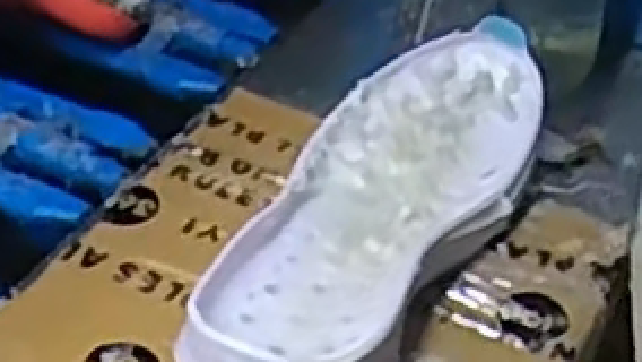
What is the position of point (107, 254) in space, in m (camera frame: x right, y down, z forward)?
(-0.100, 0.034, 0.628)

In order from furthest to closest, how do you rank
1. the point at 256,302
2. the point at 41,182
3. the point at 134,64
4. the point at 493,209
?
the point at 134,64 > the point at 41,182 > the point at 493,209 > the point at 256,302

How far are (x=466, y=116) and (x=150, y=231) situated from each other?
0.572ft

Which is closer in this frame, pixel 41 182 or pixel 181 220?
pixel 181 220

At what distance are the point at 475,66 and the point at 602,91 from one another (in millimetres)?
140

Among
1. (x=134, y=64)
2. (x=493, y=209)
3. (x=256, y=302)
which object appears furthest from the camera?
(x=134, y=64)

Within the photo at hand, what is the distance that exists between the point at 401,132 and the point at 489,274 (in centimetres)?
9.0

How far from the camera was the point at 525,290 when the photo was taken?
638 mm

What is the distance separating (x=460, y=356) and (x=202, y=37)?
321 mm

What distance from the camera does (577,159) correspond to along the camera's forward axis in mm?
729

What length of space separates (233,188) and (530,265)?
15.3 centimetres

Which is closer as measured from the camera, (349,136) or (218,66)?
(349,136)

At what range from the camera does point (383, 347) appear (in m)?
0.566

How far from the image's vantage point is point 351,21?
0.823 metres

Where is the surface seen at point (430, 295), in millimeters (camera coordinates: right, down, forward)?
(52, 54, 633)

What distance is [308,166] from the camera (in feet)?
2.109

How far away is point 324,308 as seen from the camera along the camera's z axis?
1.914ft

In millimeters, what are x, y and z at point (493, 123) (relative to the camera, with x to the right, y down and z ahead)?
(89, -30, 690)

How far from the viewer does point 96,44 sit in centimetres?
82.3

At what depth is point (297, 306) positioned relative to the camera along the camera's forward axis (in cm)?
58.2

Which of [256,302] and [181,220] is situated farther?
[181,220]

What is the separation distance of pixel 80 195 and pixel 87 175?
0.039 ft

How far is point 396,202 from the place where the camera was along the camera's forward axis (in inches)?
25.34
